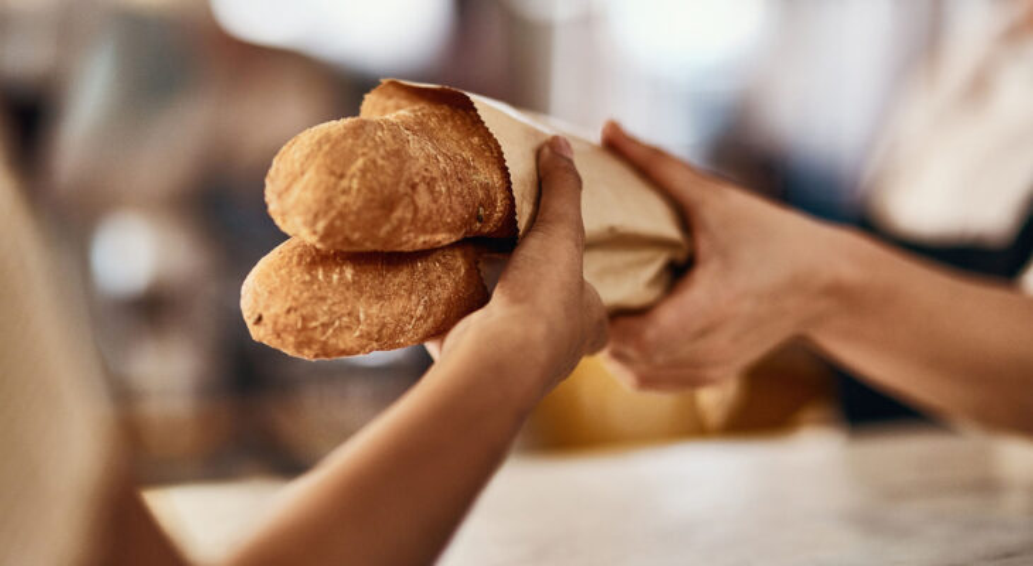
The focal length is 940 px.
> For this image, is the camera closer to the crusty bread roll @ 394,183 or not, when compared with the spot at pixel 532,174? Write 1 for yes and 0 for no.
1
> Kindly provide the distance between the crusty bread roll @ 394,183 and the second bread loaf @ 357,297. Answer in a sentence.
Between the crusty bread roll @ 394,183 and the second bread loaf @ 357,297, the distance is 2.4 inches.
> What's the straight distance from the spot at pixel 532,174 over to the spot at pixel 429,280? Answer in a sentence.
The spot at pixel 532,174 and the spot at pixel 429,280 are 3.4 inches apart.
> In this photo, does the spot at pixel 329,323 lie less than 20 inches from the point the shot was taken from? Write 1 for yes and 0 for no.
1
